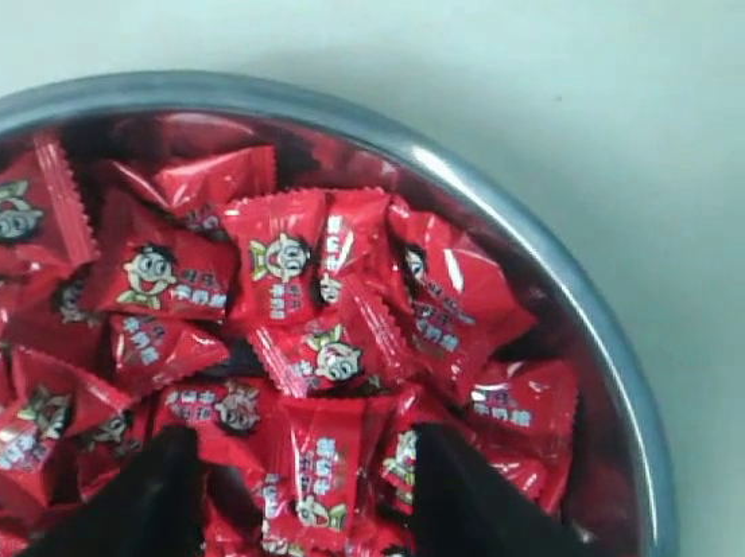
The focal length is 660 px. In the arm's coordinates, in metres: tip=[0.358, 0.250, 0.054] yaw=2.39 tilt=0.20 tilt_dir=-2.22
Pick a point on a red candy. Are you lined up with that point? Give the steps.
Red candy: pixel (274, 229)
Spot straight below the gripper: (310, 389)
Error right in the image ≈ -0.011 m
Error up in the image ≈ 0.041 m
Image right, in the arm's axes = (cos(yaw), sin(yaw)) = (cos(2.39), sin(2.39)) = (-0.731, 0.683)
Image up, in the arm's axes = (-sin(yaw), cos(yaw)) = (-0.683, -0.731)
Move = error right × image right + error up × image up = -0.011 × (-0.731, 0.683) + 0.041 × (-0.683, -0.731) = (-0.020, -0.037) m
Target = tip + move = (0.358, 0.250) + (-0.020, -0.037) = (0.338, 0.213) m
Length of the move = √((-0.020)² + (-0.037)²) = 0.042 m
Lined up (within 0.02 m)? 0.042 ≥ 0.02, so no
